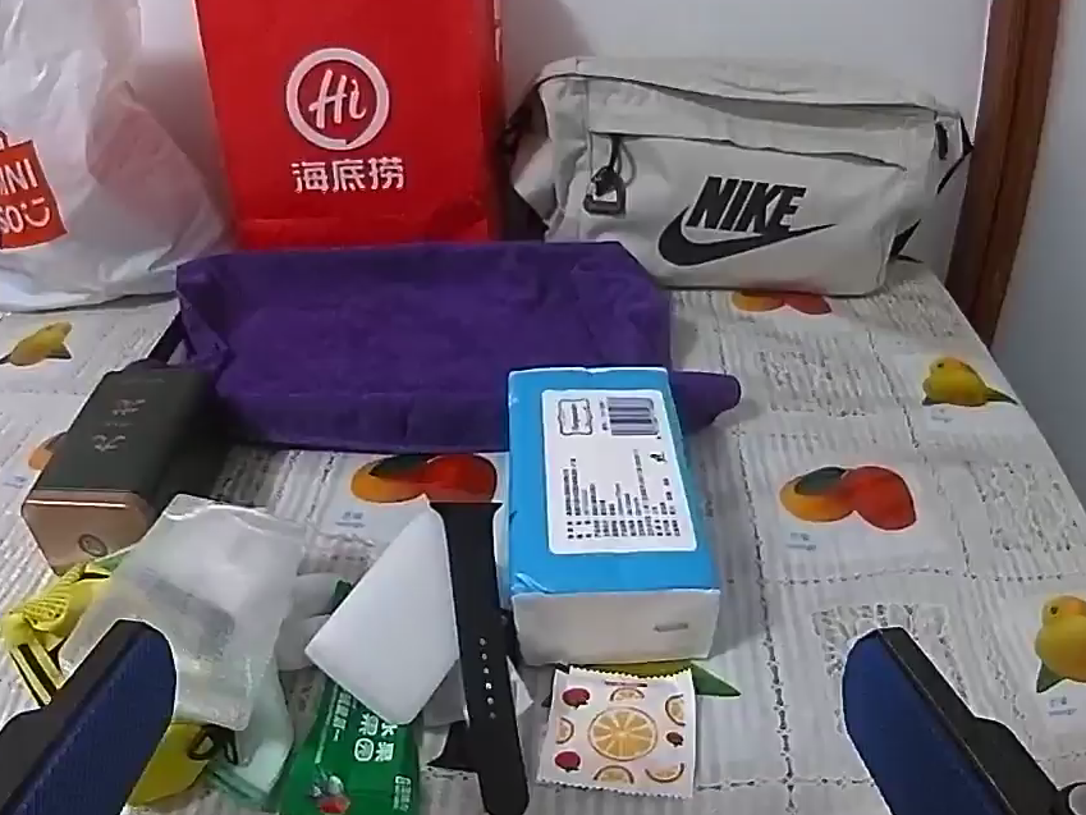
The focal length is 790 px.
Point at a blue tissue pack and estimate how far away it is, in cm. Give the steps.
Location: (610, 563)
Edges: (508, 518), (702, 514)
Apparent size = √((702 - 508)² + (518 - 514)²) = 194 px
Actual size ≈ 8.7 cm
Depth = focal length · actual size / apparent size = 790 · 8.7 / 194 = 35.4 cm
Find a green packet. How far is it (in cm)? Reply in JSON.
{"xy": [354, 777], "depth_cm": 29.5}
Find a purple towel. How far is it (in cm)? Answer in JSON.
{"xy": [334, 349], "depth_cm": 56.6}
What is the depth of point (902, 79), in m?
0.65
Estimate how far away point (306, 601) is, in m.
0.35
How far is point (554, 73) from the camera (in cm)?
58.6
